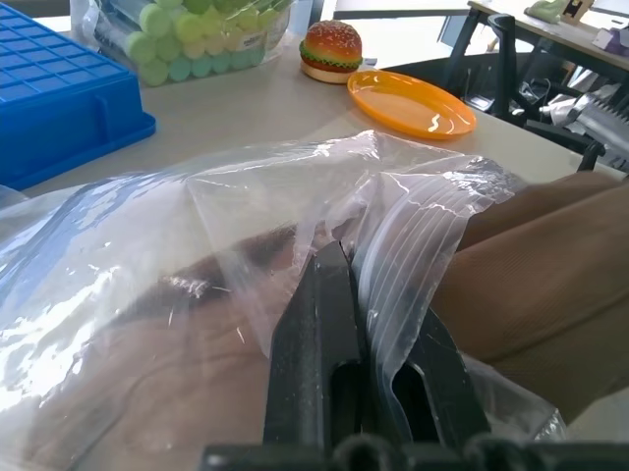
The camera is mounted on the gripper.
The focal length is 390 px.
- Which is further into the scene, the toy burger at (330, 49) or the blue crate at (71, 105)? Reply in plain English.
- The toy burger.
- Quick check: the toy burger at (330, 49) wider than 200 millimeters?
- no
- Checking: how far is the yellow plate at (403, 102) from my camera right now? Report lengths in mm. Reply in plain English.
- Roughly 572 millimeters.
